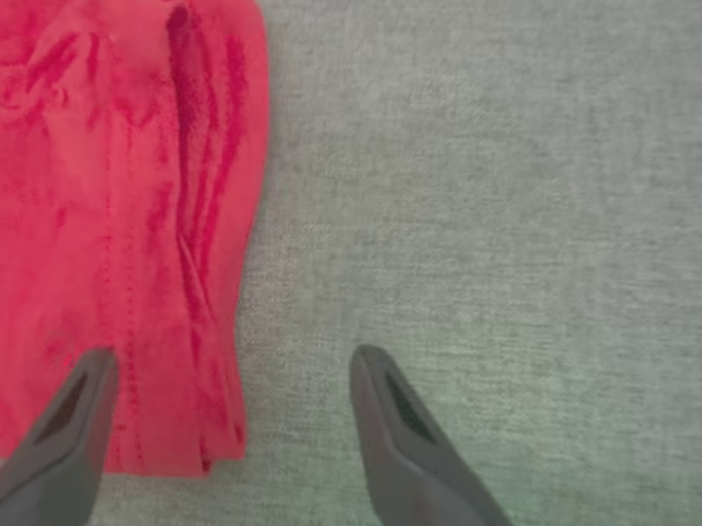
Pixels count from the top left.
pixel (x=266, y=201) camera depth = 0.14 m
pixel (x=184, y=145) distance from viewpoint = 0.13 m
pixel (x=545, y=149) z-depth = 0.15 m
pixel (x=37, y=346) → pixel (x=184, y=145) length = 0.06 m
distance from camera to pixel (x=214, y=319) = 0.12 m
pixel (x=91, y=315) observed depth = 0.11 m
